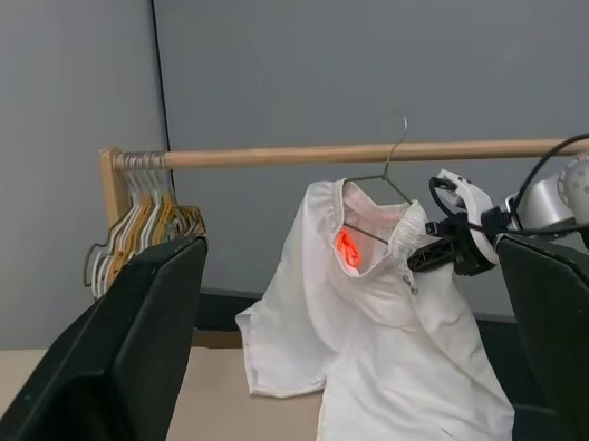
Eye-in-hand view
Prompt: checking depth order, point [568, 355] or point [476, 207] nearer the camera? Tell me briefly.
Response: Point [568, 355] and point [476, 207] differ in depth, and the closer of them is point [568, 355].

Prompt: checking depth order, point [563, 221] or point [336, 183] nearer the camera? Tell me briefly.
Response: Point [563, 221] and point [336, 183] differ in depth, and the closer of them is point [563, 221].

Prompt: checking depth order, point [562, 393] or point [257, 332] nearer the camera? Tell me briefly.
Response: Point [562, 393] and point [257, 332] differ in depth, and the closer of them is point [562, 393].

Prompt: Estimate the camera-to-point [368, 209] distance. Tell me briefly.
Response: Relative to the camera, point [368, 209] sits at a depth of 58.8 centimeters.

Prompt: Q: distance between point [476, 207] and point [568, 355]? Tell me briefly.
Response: distance from point [476, 207] to point [568, 355] is roughly 40.3 centimeters

